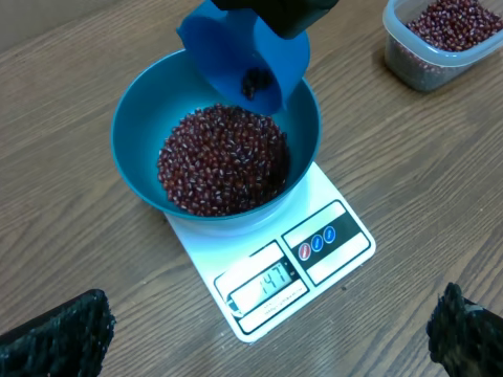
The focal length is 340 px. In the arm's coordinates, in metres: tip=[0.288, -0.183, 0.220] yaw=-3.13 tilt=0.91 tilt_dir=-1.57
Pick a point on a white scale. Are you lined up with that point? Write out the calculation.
White scale: at (272, 258)
Going straight down, the gripper lands at: (272, 340)
Error right in the image ≈ -0.001 m
Error up in the image ≈ 0.068 m
Image right, in the arm's axes = (cos(yaw), sin(yaw)) = (cos(-3.13), sin(-3.13)) = (-1.000, -0.012)
Image up, in the arm's axes = (-sin(yaw), cos(yaw)) = (0.012, -1.000)
Move = error right × image right + error up × image up = -0.001 × (-1.000, -0.012) + 0.068 × (0.012, -1.000) = (0.002, -0.068) m
New position = tip + move = (0.288, -0.183) + (0.002, -0.068) = (0.290, -0.251) m
Distance to move = √(0.002² + (-0.068)²) = 0.068 m
Lined up (within 0.02 m)? 0.068 ≥ 0.02, so no
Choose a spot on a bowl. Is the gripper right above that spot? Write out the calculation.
Bowl: at (170, 90)
Going straight down, the gripper lands at: (272, 340)
Error right in the image ≈ -0.100 m
Error up in the image ≈ 0.210 m
Image right, in the arm's axes = (cos(yaw), sin(yaw)) = (cos(-3.13), sin(-3.13)) = (-1.000, -0.012)
Image up, in the arm's axes = (-sin(yaw), cos(yaw)) = (0.012, -1.000)
Move = error right × image right + error up × image up = -0.100 × (-1.000, -0.012) + 0.210 × (0.012, -1.000) = (0.103, -0.209) m
New position = tip + move = (0.288, -0.183) + (0.103, -0.209) = (0.391, -0.392) m
Distance to move = √(0.103² + (-0.209)²) = 0.233 m
Lined up (within 0.02 m)? 0.233 ≥ 0.02, so no
